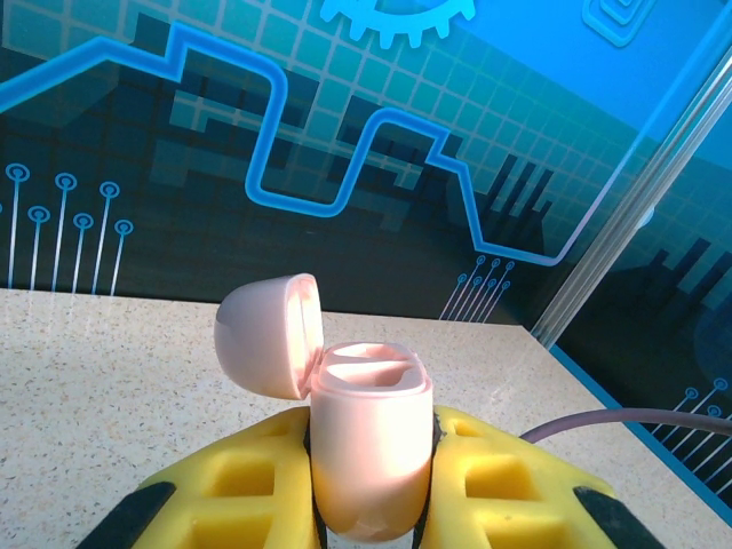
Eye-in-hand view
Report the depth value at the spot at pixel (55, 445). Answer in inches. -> 13.1 in.
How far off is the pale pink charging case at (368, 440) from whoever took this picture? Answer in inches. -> 2.8 in.
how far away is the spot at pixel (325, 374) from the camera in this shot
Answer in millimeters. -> 78 mm.
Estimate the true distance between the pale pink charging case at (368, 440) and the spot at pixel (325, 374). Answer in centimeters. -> 1.4 cm.
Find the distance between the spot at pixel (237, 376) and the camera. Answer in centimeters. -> 8.9 cm.
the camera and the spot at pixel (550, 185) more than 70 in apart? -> Nope.
